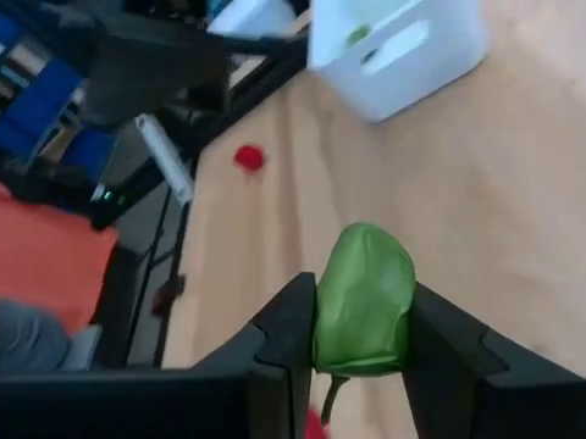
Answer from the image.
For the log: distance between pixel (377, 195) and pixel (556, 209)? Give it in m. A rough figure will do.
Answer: 0.14
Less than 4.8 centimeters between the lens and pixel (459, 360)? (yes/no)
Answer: No.
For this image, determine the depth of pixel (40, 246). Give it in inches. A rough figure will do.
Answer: 86
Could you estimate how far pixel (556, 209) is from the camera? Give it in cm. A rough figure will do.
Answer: 22
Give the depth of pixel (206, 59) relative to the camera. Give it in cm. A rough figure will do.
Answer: 20
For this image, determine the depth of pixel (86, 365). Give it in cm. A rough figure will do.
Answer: 70
